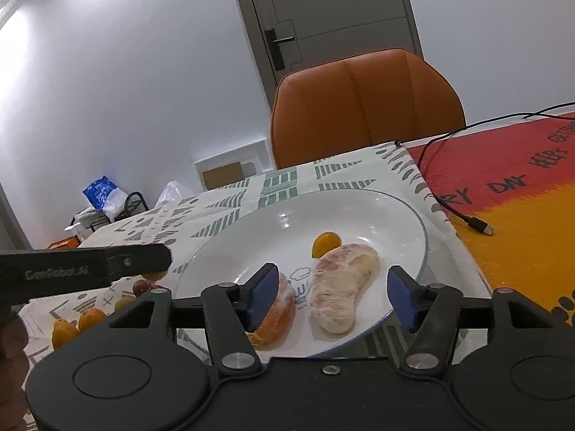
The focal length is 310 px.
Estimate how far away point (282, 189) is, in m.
0.456
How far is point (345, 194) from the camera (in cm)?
31.0
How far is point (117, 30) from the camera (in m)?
1.364
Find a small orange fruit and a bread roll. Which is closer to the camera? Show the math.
Small orange fruit: at (328, 241), depth ~ 26.7 cm
Bread roll: at (346, 267), depth ~ 23.9 cm
Compare the depths: 23.9 < 26.7
Answer: bread roll
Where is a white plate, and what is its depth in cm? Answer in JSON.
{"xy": [279, 233], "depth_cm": 31.5}
